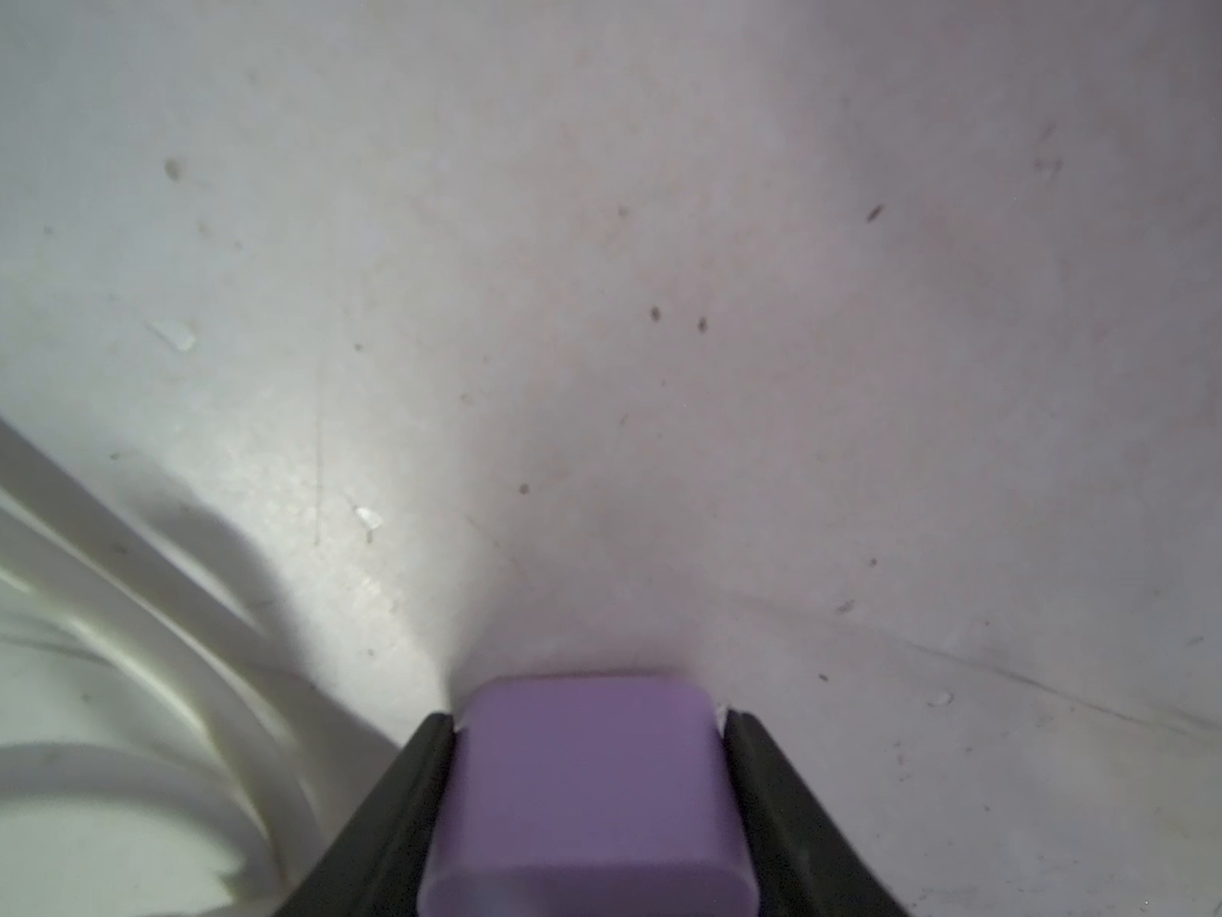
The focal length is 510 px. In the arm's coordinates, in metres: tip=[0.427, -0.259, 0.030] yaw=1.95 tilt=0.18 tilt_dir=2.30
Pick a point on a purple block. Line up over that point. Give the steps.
Purple block: at (586, 802)
Spot straight below the gripper: (596, 742)
Offset right in the image ~ -0.005 m
Offset up in the image ~ 0.007 m (measured in the arm's xy plane; from this camera angle, the point appears below the landing spot)
Image right, in the arm's axes = (cos(yaw), sin(yaw)) = (cos(1.95), sin(1.95)) = (-0.370, 0.929)
Image up, in the arm's axes = (-sin(yaw), cos(yaw)) = (-0.929, -0.370)
Move = offset right * image right + offset up * image up = -0.005 * (-0.370, 0.929) + 0.007 * (-0.929, -0.370) = (-0.005, -0.007) m
Goal = tip + move = (0.427, -0.259) + (-0.005, -0.007) = (0.422, -0.266) m
Distance to move = sqrt((-0.005)**2 + (-0.007)**2) = 0.009 m
Already lined up (within 0.02 m)? 0.009 < 0.02, so yes
